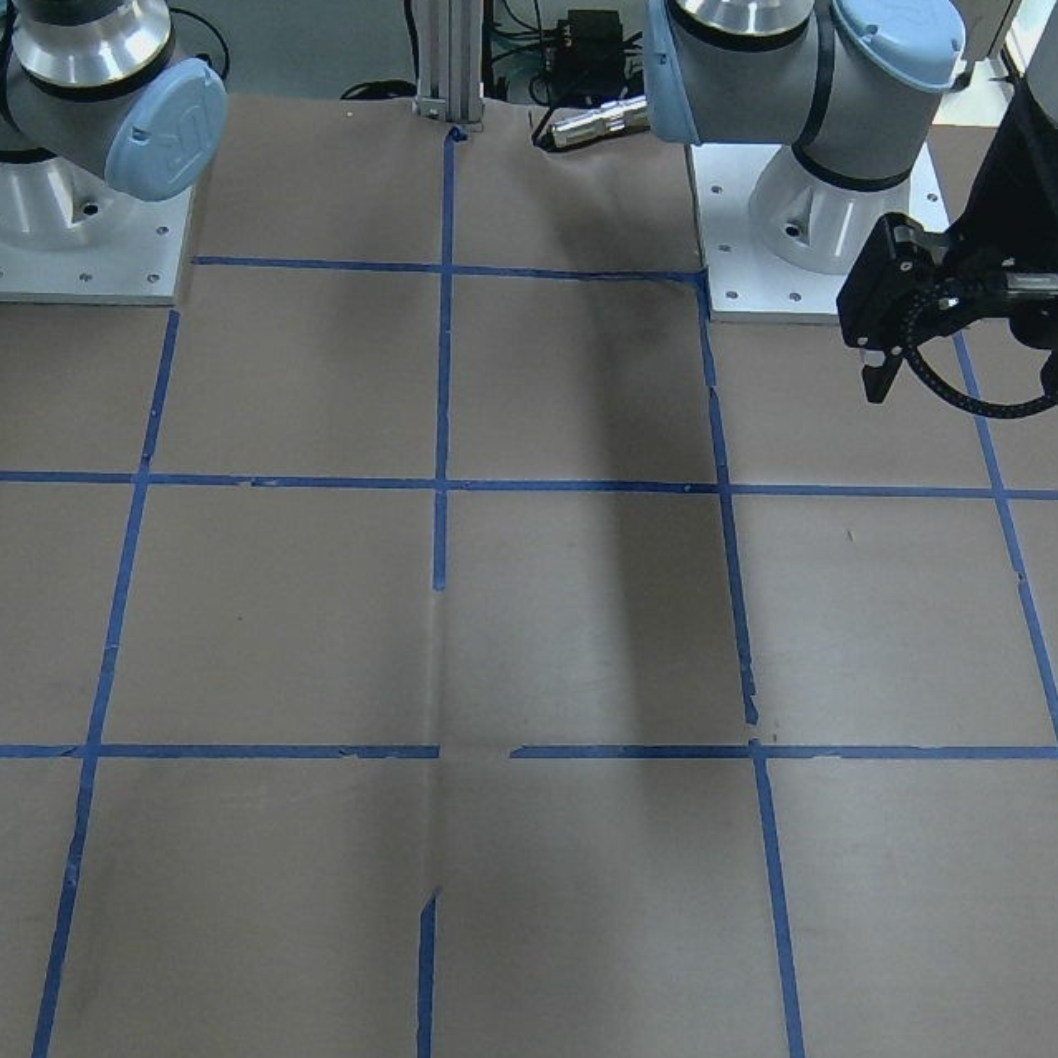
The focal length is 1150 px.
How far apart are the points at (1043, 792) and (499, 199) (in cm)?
73.6
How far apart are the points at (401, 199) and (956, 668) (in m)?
0.684
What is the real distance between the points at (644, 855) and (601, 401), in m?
0.410
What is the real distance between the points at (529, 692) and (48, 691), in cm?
35.9
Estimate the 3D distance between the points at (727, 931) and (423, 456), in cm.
45.8
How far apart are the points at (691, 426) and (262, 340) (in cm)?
39.2
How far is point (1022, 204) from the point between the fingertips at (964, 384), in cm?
13.9
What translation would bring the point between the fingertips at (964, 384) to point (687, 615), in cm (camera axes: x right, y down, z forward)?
-9.3, 12.6, 34.0
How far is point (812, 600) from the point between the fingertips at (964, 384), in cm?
37.4
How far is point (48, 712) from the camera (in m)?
0.857
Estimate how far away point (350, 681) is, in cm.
87.4
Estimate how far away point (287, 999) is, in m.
0.765
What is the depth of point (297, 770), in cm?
83.8
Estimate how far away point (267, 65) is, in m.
2.273
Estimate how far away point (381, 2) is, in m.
2.328
